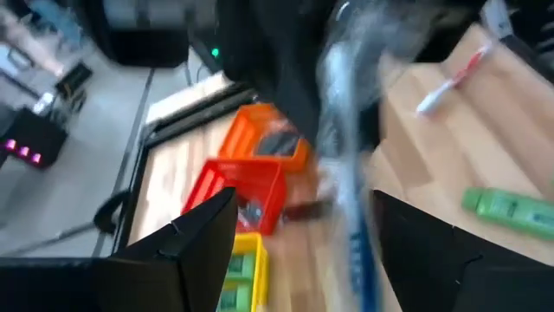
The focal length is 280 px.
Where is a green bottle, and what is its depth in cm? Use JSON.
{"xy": [503, 207], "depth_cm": 29.9}
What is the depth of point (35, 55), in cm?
407.7
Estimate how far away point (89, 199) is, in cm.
241.5
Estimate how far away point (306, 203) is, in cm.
43.4
